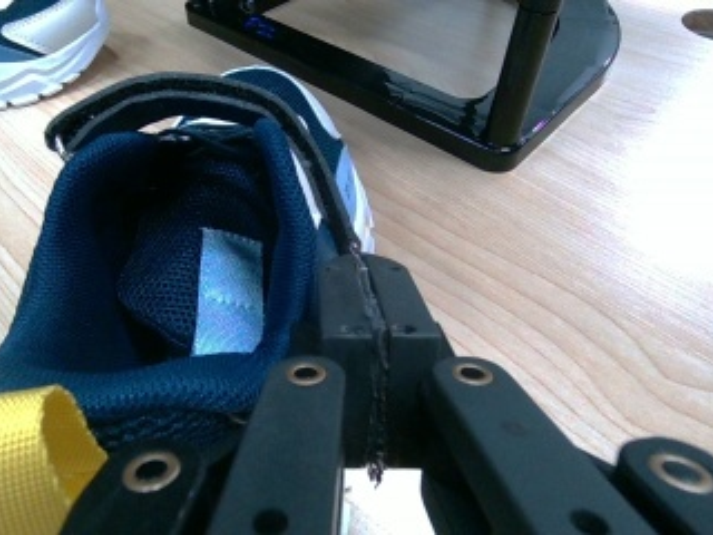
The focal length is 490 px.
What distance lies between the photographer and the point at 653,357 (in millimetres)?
187

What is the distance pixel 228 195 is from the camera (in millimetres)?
156

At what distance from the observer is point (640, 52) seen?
32.6 centimetres

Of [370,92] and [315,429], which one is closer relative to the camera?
[315,429]

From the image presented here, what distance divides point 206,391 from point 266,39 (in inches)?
11.23

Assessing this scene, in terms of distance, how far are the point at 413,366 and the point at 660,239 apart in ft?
0.63

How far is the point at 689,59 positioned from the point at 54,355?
0.38 metres

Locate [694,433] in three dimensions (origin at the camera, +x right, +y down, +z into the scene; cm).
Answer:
(11.2, 5.5, 17.0)

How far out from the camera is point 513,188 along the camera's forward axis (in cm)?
24.3

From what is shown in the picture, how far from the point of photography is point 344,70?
287 mm

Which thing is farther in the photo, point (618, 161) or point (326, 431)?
point (618, 161)

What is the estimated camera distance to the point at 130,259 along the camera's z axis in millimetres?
145

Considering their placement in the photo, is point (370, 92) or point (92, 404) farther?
point (370, 92)

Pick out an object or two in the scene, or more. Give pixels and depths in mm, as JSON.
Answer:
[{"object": "black shoe rack", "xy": [471, 114], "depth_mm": 257}]

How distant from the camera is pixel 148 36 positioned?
1.110 ft

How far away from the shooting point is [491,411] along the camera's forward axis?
6.5cm

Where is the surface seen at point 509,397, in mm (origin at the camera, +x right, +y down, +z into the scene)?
(21, 18, 68)

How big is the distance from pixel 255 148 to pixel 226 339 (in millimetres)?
59
